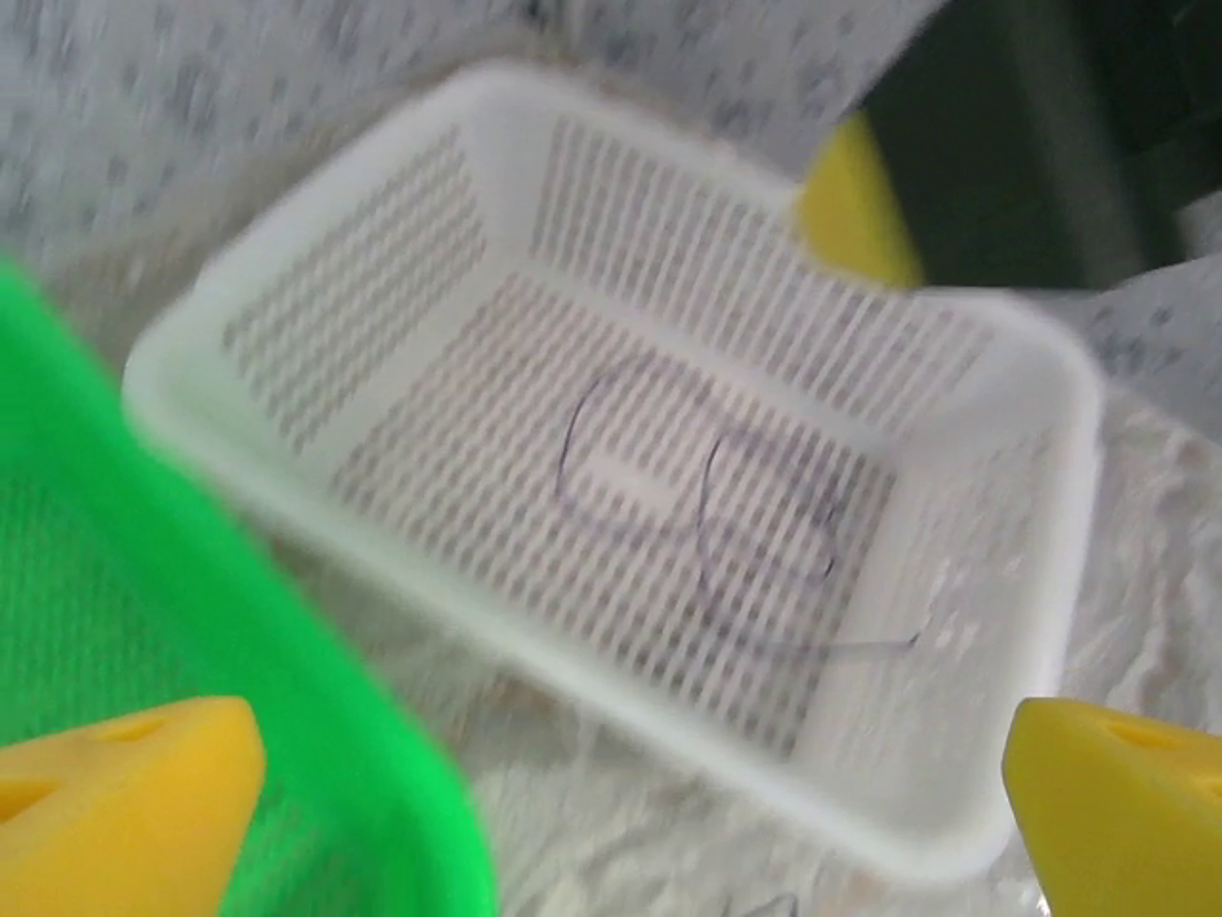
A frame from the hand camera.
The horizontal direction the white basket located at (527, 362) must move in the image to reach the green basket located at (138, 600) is left.
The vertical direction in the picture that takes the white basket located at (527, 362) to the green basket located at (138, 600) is down.
